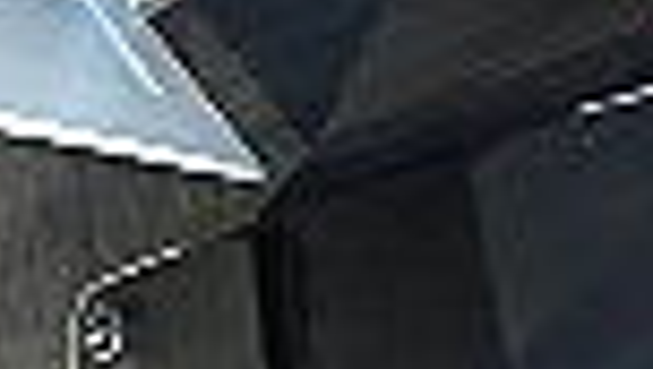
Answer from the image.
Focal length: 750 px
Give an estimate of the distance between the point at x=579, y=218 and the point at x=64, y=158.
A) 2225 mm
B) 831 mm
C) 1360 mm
B
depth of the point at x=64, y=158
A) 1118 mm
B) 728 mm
A
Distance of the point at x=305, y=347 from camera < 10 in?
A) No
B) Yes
A
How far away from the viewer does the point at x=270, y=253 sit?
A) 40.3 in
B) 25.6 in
B
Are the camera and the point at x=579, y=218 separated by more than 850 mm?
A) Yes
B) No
B
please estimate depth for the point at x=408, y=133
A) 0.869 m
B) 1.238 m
A
